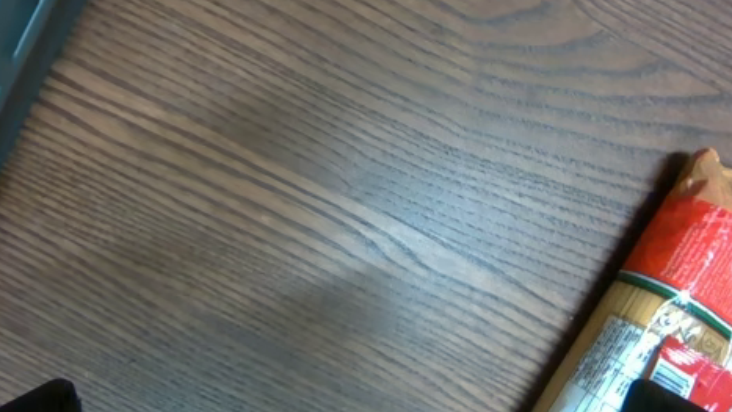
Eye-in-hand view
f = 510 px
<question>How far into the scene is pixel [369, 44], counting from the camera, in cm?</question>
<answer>22.8 centimeters.</answer>
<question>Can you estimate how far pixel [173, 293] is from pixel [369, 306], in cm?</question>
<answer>8.5 centimeters.</answer>
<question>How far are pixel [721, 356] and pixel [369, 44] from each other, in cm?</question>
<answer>19.3 centimeters.</answer>
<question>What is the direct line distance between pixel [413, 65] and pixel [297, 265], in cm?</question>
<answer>10.3 centimeters.</answer>
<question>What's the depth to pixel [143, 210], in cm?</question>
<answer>21.3 centimeters.</answer>
